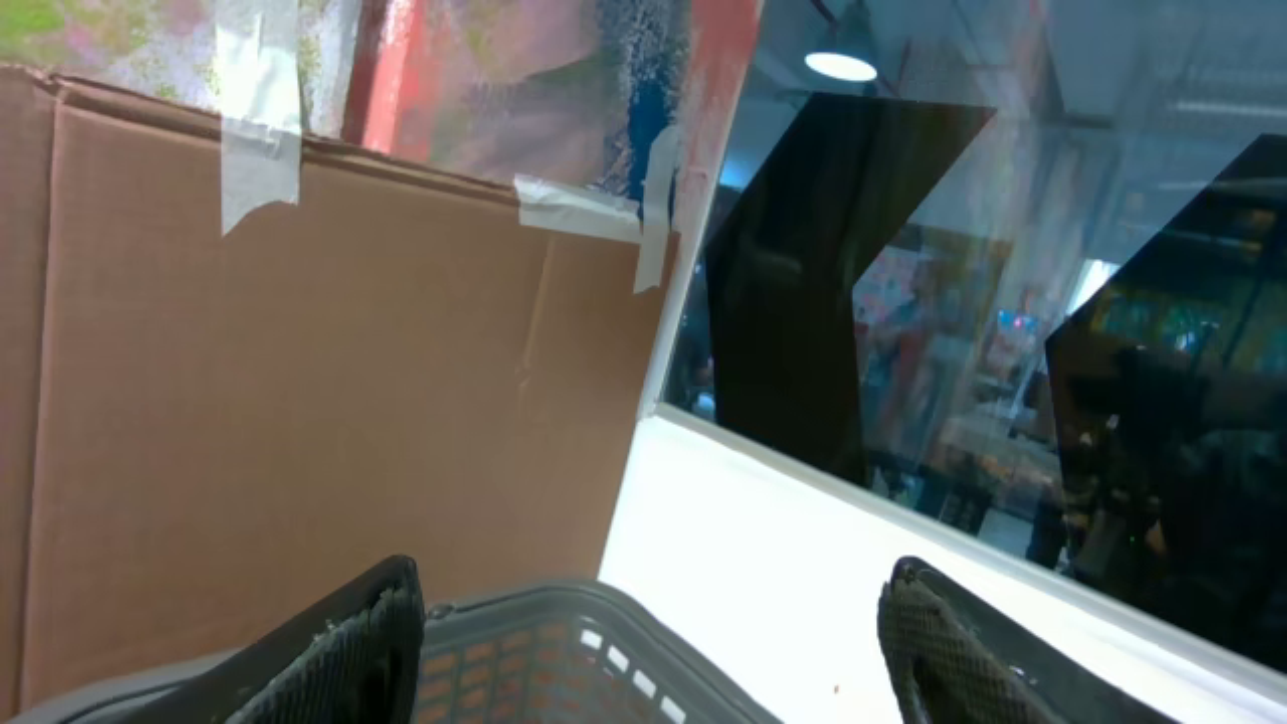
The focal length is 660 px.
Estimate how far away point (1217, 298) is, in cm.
56.7
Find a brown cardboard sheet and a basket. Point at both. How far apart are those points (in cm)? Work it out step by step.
Brown cardboard sheet: at (342, 381), depth ≈ 52.2 cm
Basket: at (556, 652), depth ≈ 59.9 cm
Gap in the image plane ≈ 29.9 cm
Depth gap = 59.9 − 52.2 = 7.7 cm
Distance = √(gap in the image plane² + depth gap²) = √(29.9² + 7.7²) = 30.9 cm
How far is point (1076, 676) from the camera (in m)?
0.06
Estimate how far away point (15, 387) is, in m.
0.37
